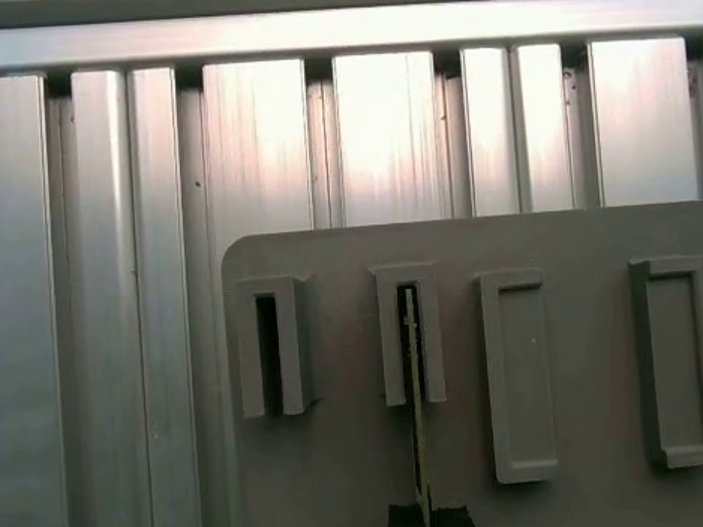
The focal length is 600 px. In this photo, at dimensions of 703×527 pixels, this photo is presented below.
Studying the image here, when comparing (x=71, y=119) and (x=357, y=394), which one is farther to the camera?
(x=71, y=119)

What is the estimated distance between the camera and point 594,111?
183 millimetres

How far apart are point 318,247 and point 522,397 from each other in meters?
0.07

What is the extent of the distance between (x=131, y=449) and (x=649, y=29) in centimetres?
20.6

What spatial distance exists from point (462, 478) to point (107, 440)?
0.350 feet

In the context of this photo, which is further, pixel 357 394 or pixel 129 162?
pixel 129 162

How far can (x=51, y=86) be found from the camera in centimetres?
19.5

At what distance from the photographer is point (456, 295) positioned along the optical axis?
0.17 m

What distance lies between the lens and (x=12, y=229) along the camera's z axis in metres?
0.19

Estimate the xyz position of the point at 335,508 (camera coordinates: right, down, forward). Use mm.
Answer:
(-5, 71, 168)

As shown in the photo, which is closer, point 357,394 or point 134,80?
point 357,394

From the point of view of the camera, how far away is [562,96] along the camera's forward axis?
185mm

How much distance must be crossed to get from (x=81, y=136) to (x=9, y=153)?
22 millimetres

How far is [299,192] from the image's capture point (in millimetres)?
184

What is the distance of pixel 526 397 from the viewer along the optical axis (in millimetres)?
159

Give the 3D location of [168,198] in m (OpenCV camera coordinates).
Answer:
(-0.056, -0.020, 0.187)

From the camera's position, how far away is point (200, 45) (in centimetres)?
19.0

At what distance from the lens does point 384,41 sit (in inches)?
7.38

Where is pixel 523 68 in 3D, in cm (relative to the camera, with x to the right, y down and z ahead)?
(5.4, -6.1, 18.5)

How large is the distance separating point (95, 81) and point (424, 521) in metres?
0.16

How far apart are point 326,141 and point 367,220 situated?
2.9 centimetres
